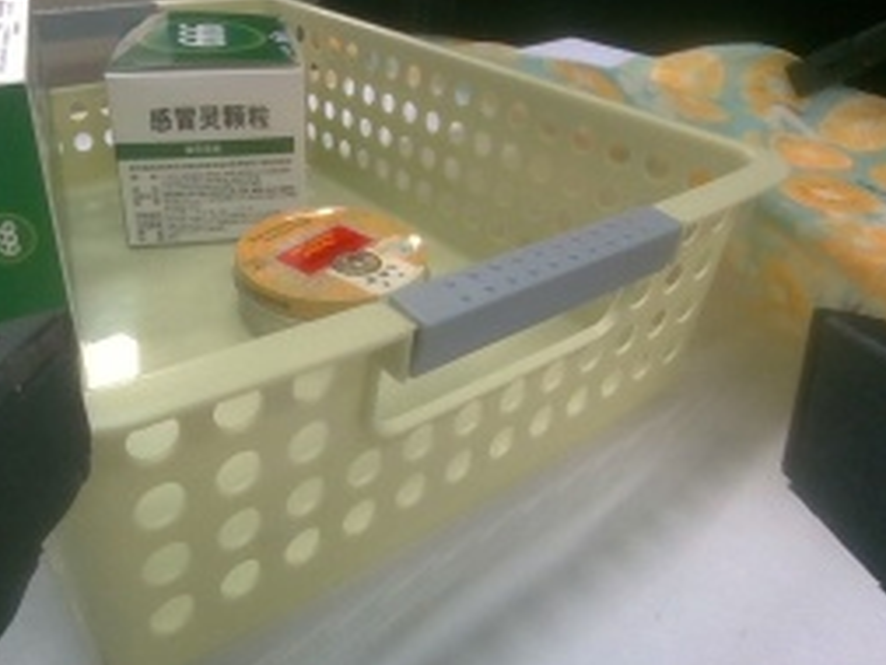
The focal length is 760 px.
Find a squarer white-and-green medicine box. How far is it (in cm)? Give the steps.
Position in the image: (204, 89)
Edge pixels: (115, 130), (304, 122)
Size in pixels = √((304 − 115)² + (130 − 122)²) = 189 px
Real size ≈ 7.4 cm
Distance = focal length × real size / size in pixels = 760 × 7.4 / 189 = 29.8 cm
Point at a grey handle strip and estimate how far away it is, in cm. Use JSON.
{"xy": [474, 306], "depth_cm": 13.6}
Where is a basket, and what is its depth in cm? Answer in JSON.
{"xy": [299, 442], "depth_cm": 14.3}
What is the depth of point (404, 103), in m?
0.33
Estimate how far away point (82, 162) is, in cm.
36.9
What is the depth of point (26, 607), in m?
0.18
